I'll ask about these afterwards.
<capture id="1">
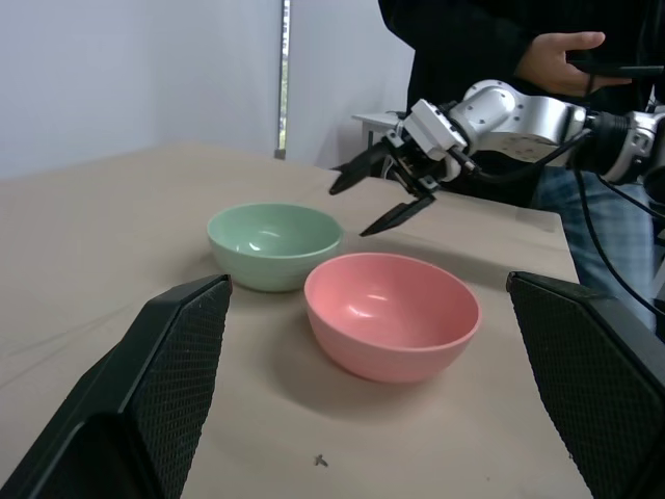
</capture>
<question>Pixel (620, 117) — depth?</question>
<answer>Around 383 mm</answer>
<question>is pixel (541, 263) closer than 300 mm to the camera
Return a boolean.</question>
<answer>False</answer>
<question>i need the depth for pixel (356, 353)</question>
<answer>Around 270 mm</answer>
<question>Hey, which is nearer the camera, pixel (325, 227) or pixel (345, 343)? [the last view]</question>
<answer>Pixel (345, 343)</answer>
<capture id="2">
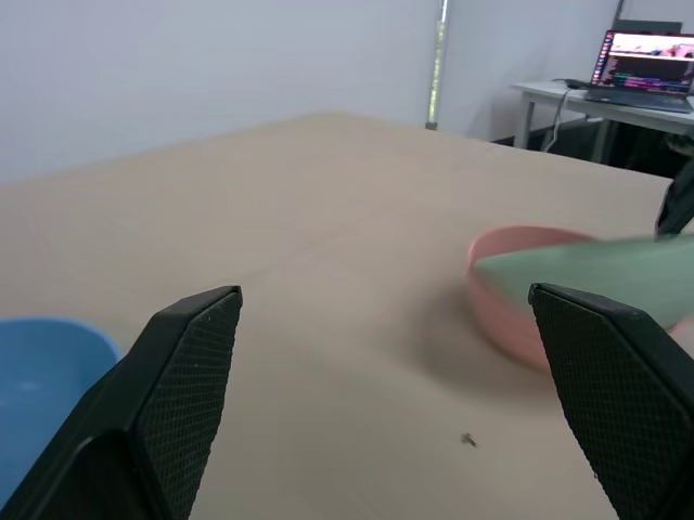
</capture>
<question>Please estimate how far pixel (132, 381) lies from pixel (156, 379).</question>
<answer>Around 3 mm</answer>
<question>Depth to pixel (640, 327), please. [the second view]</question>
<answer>Around 72 mm</answer>
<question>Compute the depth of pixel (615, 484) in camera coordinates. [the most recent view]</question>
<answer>Around 70 mm</answer>
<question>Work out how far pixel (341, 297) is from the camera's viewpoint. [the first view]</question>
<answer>Around 355 mm</answer>
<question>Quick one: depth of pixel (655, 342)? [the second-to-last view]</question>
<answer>Around 65 mm</answer>
